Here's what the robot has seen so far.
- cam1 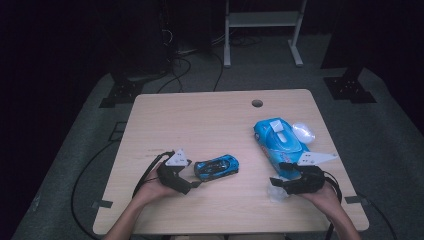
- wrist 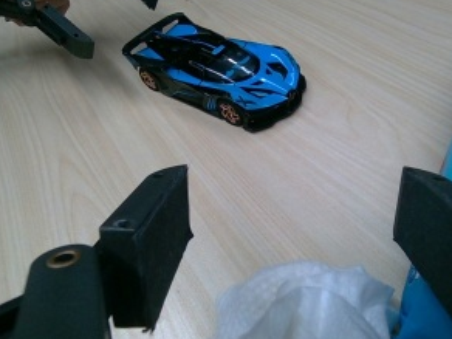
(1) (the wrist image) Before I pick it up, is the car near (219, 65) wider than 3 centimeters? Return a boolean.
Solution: true
